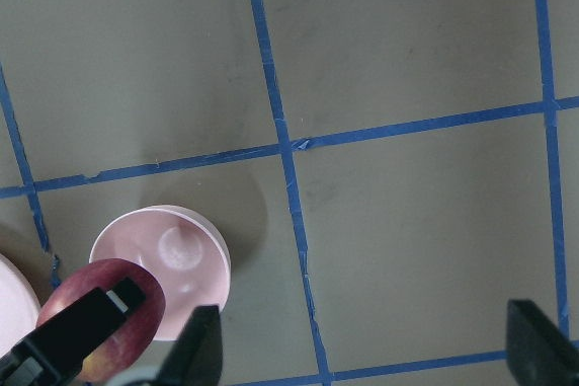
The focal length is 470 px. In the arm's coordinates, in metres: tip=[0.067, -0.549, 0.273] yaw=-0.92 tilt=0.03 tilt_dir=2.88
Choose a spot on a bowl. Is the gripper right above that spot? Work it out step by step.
Bowl: pixel (172, 241)
Where the gripper would land: (348, 172)
Gap right in the image: about -0.166 m
Gap up in the image: about -0.065 m
Image right, in the arm's axes = (cos(yaw), sin(yaw)) = (cos(-0.92), sin(-0.92)) = (0.606, -0.796)
Image up, in the arm's axes = (-sin(yaw), cos(yaw)) = (0.796, 0.606)
Move = gap right * image right + gap up * image up = -0.166 * (0.606, -0.796) + (-0.065) * (0.796, 0.606) = (-0.152, 0.093) m
Goal = tip + move = (0.067, -0.549) + (-0.152, 0.093) = (-0.085, -0.456) m
Length of the move = sqrt((-0.152)^2 + 0.093^2) = 0.178 m
Lined up (within 0.02 m)? 0.178 >= 0.02, so no
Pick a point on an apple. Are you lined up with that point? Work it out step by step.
Apple: pixel (125, 345)
Where the gripper would land: (348, 172)
Gap right in the image: about -0.145 m
Gap up in the image: about -0.083 m
Image right, in the arm's axes = (cos(yaw), sin(yaw)) = (cos(-0.92), sin(-0.92)) = (0.606, -0.796)
Image up, in the arm's axes = (-sin(yaw), cos(yaw)) = (0.796, 0.606)
Move = gap right * image right + gap up * image up = -0.145 * (0.606, -0.796) + (-0.083) * (0.796, 0.606) = (-0.154, 0.065) m
Goal = tip + move = (0.067, -0.549) + (-0.154, 0.065) = (-0.087, -0.484) m
Length of the move = sqrt((-0.154)^2 + 0.065^2) = 0.167 m
Lined up (within 0.02 m)? 0.167 >= 0.02, so no
